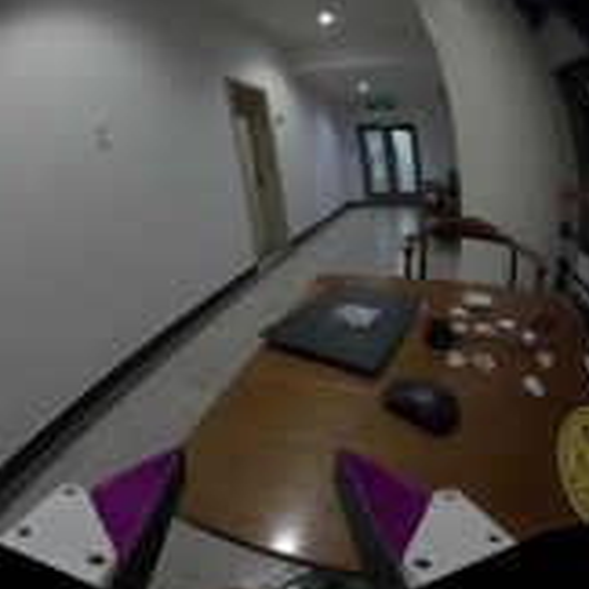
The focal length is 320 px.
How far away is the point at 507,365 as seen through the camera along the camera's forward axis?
43.3 cm

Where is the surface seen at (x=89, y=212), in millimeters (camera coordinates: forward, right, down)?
(1506, -1147, -514)

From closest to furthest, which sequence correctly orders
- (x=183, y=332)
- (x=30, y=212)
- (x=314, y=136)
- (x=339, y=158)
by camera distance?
(x=30, y=212) < (x=183, y=332) < (x=314, y=136) < (x=339, y=158)

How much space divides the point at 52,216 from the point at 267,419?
5.329ft

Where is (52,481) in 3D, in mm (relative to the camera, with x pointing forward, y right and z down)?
(1018, -1191, 898)

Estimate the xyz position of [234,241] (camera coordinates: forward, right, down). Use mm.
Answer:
(2982, -561, -513)

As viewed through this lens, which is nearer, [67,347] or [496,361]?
[496,361]

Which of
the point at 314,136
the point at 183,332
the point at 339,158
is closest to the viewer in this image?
the point at 183,332

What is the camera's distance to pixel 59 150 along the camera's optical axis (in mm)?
1241

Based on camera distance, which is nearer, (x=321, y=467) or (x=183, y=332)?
(x=321, y=467)

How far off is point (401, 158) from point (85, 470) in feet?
23.88

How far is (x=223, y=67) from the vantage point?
2499mm

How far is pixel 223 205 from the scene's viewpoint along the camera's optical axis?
277.5 centimetres

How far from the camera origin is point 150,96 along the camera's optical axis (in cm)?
177.4

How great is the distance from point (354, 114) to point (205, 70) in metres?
4.93

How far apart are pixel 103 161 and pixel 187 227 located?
0.91m

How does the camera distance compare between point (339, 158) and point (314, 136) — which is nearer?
point (314, 136)

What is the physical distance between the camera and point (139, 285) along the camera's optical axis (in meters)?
1.93

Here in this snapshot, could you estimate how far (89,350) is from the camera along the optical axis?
155.3cm

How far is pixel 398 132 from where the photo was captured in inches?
237.96

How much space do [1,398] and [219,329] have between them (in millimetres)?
1646

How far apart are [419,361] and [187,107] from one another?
100.90 inches

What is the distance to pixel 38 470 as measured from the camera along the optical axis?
41.97 inches
